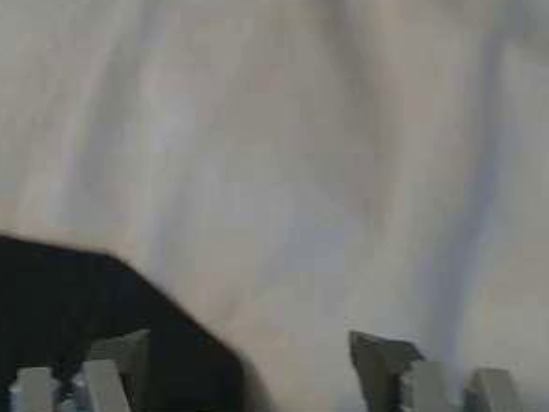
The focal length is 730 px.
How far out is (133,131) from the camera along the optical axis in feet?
1.215

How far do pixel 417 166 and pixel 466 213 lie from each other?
3.0 cm

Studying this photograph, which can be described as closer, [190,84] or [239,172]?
[239,172]

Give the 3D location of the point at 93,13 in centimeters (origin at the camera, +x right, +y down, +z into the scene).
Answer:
(-11.8, -12.6, 46.7)

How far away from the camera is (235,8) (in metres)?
0.398

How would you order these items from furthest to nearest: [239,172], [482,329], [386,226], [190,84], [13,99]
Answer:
1. [13,99]
2. [190,84]
3. [239,172]
4. [386,226]
5. [482,329]

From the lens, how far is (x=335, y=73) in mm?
340

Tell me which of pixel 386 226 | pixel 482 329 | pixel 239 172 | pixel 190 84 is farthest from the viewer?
pixel 190 84

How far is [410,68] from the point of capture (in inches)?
12.97

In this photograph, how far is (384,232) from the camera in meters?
0.282

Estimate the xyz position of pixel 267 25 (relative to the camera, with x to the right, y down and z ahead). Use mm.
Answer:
(-4, -94, 377)

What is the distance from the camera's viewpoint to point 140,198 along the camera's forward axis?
0.338 metres

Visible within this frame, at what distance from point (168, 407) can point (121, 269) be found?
0.075 metres

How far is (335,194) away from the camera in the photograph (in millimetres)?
300

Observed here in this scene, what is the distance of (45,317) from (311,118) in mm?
147

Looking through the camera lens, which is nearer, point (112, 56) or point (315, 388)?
point (315, 388)

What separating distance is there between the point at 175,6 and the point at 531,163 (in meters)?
0.232

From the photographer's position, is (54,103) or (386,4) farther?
(54,103)

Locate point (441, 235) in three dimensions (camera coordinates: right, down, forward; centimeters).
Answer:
(6.1, 1.1, 27.3)

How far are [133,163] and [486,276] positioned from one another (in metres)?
0.178

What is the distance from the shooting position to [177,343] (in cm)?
28.2

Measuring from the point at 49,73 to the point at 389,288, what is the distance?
0.897 ft

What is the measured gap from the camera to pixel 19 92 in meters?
0.441
